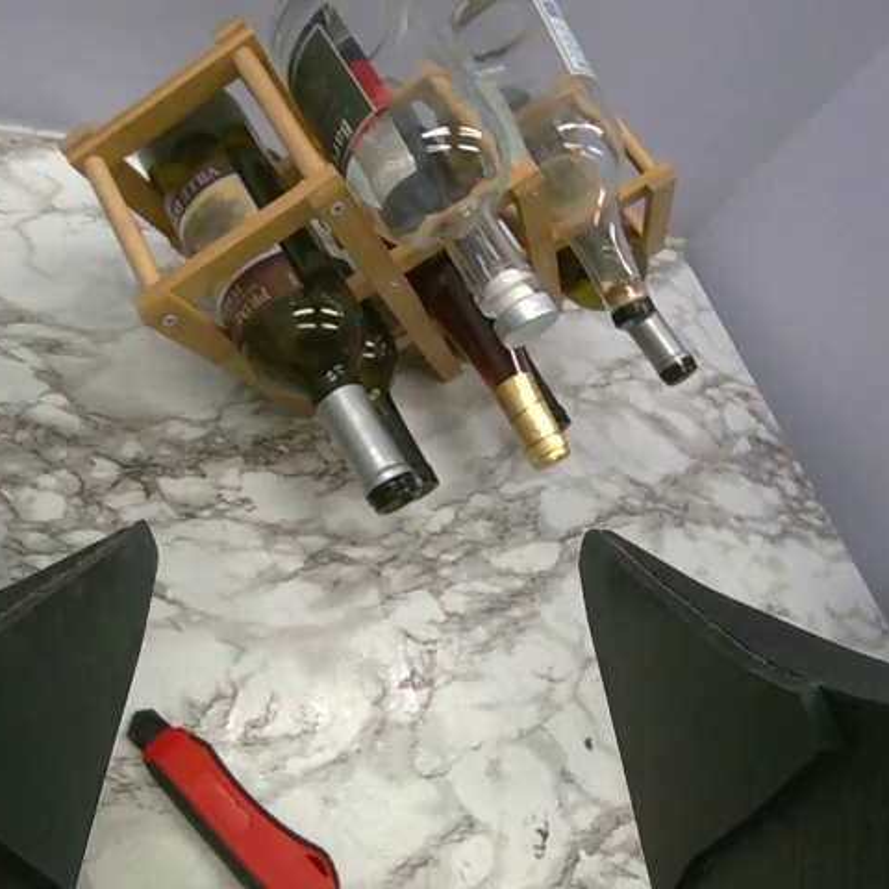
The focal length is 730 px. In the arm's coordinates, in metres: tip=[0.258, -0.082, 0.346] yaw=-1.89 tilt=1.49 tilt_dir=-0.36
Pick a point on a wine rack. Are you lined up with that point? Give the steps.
Wine rack: pixel (99, 152)
Going straight down, the gripper lands at: (129, 799)
Error right in the picture: about -0.101 m
Error up in the picture: about 0.299 m
Picture right, in the arm's axes = (cos(yaw), sin(yaw)) = (cos(-1.89), sin(-1.89)) = (-0.314, -0.949)
Picture up, in the arm's axes = (-sin(yaw), cos(yaw)) = (0.949, -0.314)
Move = error right * picture right + error up * picture up = -0.101 * (-0.314, -0.949) + 0.299 * (0.949, -0.314) = (0.315, 0.002) m
Target = tip + move = (0.258, -0.082) + (0.315, 0.002) = (0.573, -0.080) m
Length of the move = sqrt(0.315^2 + 0.002^2) = 0.315 m
Lined up (within 0.02 m)? 0.315 >= 0.02, so no
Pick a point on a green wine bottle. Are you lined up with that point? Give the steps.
Green wine bottle: pixel (287, 310)
Going straight down, the gripper lands at: (129, 799)
Error right in the picture: about 0.014 m
Error up in the picture: about 0.214 m
Picture right, in the arm's axes = (cos(yaw), sin(yaw)) = (cos(-1.89), sin(-1.89)) = (-0.314, -0.949)
Picture up, in the arm's axes = (-sin(yaw), cos(yaw)) = (0.949, -0.314)
Move = error right * picture right + error up * picture up = 0.014 * (-0.314, -0.949) + 0.214 * (0.949, -0.314) = (0.199, -0.080) m
Target = tip + move = (0.258, -0.082) + (0.199, -0.080) = (0.457, -0.162) m
Length of the move = sqrt(0.199^2 + (-0.080)^2) = 0.214 m
Lined up (within 0.02 m)? 0.214 >= 0.02, so no
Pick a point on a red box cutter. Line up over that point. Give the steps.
Red box cutter: pixel (267, 856)
Going straight down, the gripper lands at: (129, 799)
Error right in the picture: about 0.076 m
Error up in the picture: about -0.026 m
Picture right, in the arm's axes = (cos(yaw), sin(yaw)) = (cos(-1.89), sin(-1.89)) = (-0.314, -0.949)
Picture up, in the arm's axes = (-sin(yaw), cos(yaw)) = (0.949, -0.314)
Move = error right * picture right + error up * picture up = 0.076 * (-0.314, -0.949) + (-0.026) * (0.949, -0.314) = (-0.049, -0.064) m
Target = tip + move = (0.258, -0.082) + (-0.049, -0.064) = (0.209, -0.146) m
Length of the move = sqrt((-0.049)^2 + (-0.064)^2) = 0.081 m
Already lined up (within 0.02 m)? 0.081 >= 0.02, so no
